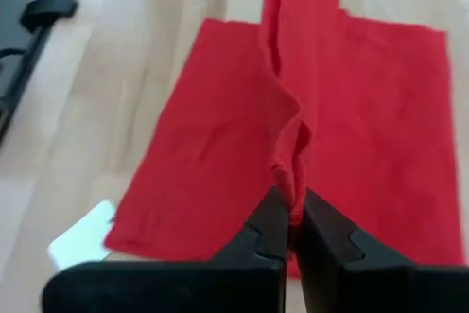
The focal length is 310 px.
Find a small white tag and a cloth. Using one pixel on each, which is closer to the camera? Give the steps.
Small white tag: at (77, 248), depth ≈ 21.0 cm
Cloth: at (236, 141), depth ≈ 24.0 cm
Compare the depths: 21.0 < 24.0
Closer: small white tag
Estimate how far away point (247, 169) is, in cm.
22.8
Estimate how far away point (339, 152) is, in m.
0.224
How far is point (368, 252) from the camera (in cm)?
6.2
